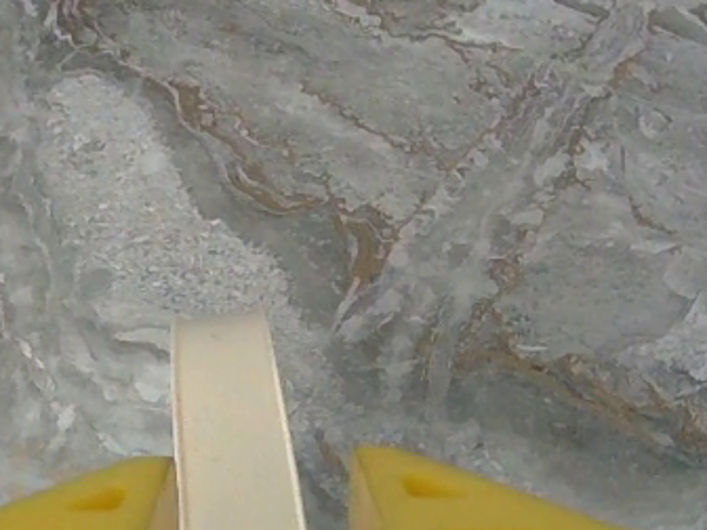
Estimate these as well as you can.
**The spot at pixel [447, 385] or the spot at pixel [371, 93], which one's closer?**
The spot at pixel [447, 385].

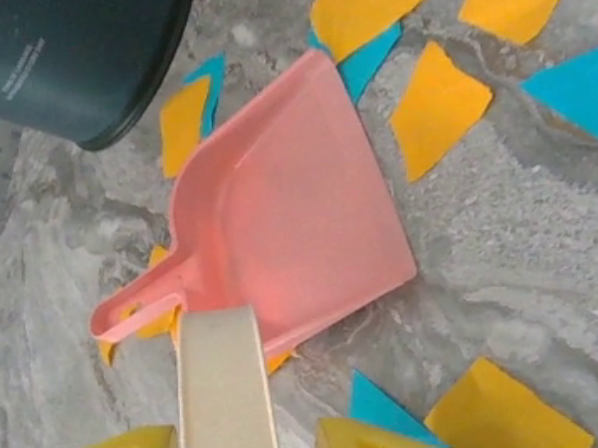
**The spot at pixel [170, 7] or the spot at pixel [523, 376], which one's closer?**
The spot at pixel [523, 376].

